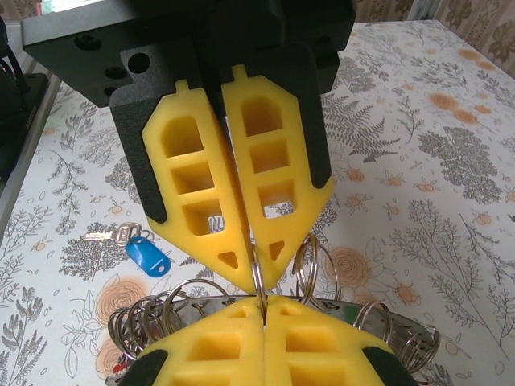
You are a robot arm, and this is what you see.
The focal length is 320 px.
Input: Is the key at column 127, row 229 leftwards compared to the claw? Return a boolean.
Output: true
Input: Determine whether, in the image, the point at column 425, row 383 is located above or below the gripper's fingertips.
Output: The point at column 425, row 383 appears below the gripper's fingertips in the image.
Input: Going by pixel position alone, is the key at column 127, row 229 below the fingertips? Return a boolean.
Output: False.
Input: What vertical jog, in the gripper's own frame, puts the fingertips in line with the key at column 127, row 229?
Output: It's 8.7 cm down in the gripper's frame.
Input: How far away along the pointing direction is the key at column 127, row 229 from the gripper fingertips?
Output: That'd be 18.8 cm.
